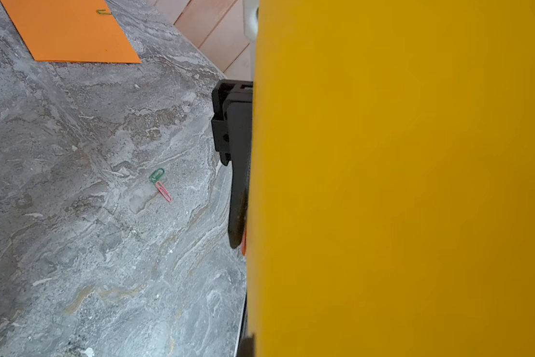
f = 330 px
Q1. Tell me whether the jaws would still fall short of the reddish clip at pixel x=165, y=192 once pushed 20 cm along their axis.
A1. Yes.

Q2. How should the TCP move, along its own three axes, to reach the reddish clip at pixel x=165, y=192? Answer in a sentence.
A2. In the gripper's own frame, the offset from the fingertips to the reddish clip at pixel x=165, y=192 is 106 mm to the left, 107 mm down and 256 mm forward.

